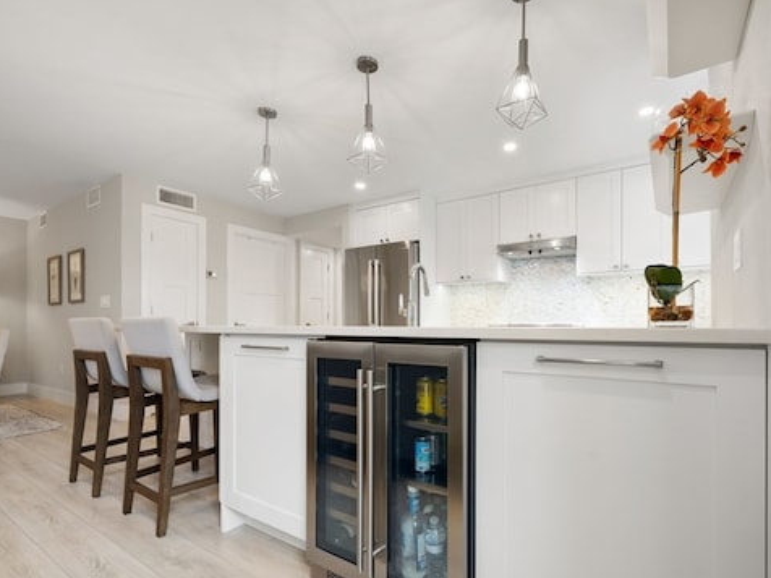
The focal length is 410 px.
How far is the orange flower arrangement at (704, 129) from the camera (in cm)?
104.2
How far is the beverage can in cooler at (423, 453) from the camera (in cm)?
126.0
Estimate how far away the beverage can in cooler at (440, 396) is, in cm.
124.5
